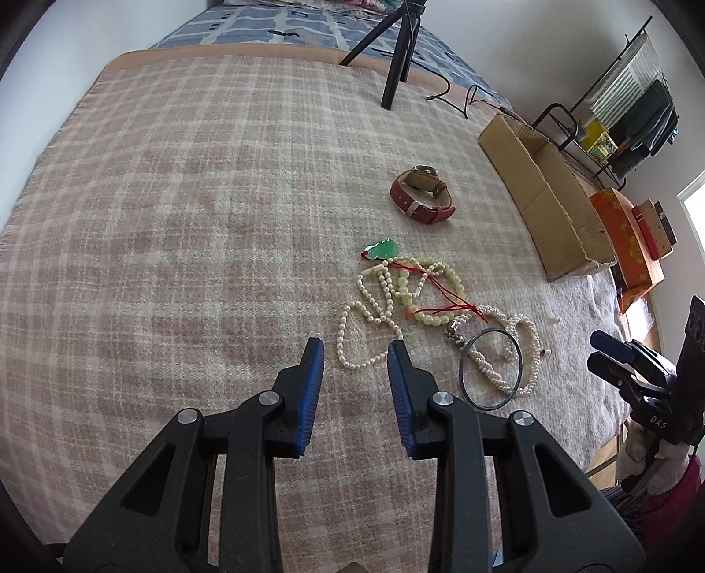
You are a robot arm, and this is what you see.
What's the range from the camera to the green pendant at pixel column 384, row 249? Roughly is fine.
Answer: 214 millimetres.
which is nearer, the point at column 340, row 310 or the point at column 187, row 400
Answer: The point at column 187, row 400.
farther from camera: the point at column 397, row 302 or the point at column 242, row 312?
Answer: The point at column 397, row 302.
